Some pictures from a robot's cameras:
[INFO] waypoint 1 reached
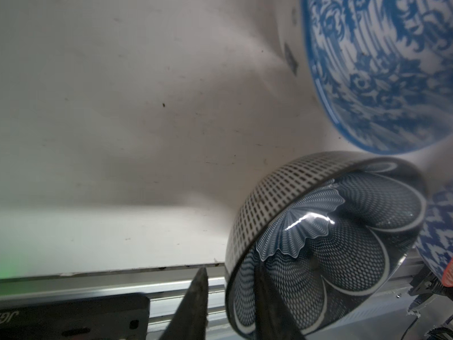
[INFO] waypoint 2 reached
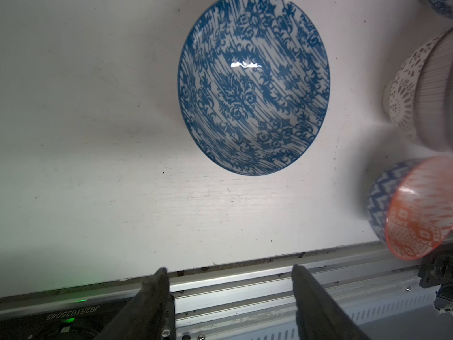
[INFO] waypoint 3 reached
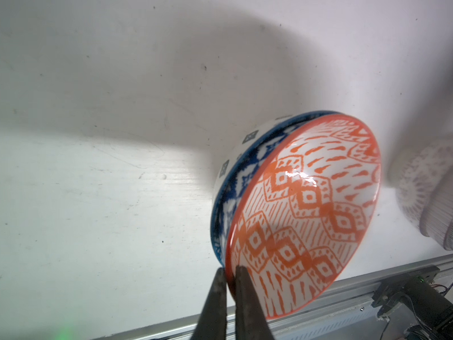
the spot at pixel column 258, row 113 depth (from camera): 0.14 metres.
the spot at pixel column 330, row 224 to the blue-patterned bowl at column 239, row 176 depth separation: 0.06 metres.
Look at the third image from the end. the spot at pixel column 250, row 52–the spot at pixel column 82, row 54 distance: 0.07 metres.
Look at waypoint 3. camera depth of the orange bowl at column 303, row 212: 0.15 metres.
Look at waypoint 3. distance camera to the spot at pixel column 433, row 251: 0.40 metres.
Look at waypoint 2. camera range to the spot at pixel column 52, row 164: 0.17 metres.
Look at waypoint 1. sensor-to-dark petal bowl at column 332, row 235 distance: 0.14 metres.
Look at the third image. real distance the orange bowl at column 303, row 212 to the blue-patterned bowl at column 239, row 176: 0.09 metres.
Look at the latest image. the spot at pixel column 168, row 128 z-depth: 0.13 metres.
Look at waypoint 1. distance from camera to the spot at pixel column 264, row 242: 0.13 metres.
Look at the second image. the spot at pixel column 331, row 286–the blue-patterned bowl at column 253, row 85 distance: 0.29 metres.
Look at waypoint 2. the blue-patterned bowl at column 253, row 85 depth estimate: 0.18 metres.
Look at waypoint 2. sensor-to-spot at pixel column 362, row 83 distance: 0.22 metres.
